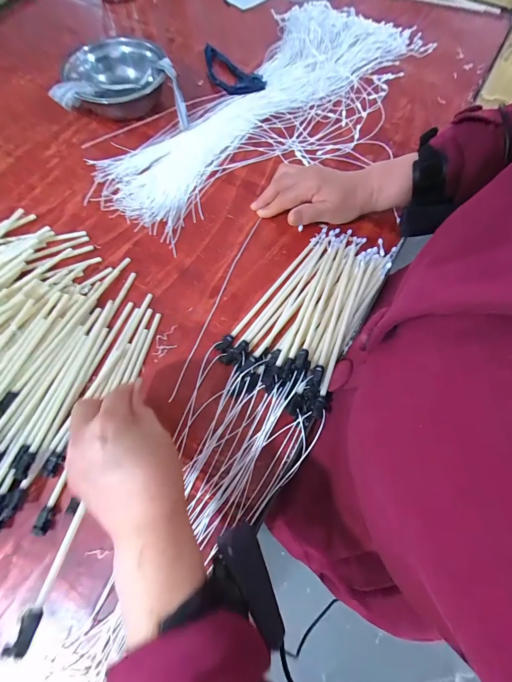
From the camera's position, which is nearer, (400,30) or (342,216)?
(342,216)

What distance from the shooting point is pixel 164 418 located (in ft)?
1.011

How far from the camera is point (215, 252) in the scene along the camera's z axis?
0.388 metres

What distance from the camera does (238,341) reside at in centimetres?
33.8

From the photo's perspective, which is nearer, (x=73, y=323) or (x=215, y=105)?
(x=73, y=323)

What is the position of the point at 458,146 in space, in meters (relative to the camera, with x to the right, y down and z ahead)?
(0.217, -0.209, 0.306)

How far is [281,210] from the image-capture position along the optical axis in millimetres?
390

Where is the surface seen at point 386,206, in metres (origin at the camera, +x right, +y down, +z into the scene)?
(0.165, -0.170, 0.360)

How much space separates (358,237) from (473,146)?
141mm

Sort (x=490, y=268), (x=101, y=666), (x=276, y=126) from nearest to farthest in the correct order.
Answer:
1. (x=490, y=268)
2. (x=101, y=666)
3. (x=276, y=126)

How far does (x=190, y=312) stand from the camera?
35.7 cm

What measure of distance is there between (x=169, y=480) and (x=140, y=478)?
0.020m

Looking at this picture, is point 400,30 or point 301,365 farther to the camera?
point 400,30

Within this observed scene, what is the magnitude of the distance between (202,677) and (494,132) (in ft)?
1.625

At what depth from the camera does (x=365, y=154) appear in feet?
1.468

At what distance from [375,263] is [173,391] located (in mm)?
299

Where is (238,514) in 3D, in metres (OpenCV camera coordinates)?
(-0.018, 0.171, 0.281)

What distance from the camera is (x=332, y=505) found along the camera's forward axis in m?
0.302

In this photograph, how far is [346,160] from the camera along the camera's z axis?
1.433 ft

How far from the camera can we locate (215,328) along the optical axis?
1.154 ft

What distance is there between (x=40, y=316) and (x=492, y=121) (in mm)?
530

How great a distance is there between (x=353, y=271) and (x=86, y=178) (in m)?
0.422

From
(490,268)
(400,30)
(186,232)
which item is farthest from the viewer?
(400,30)
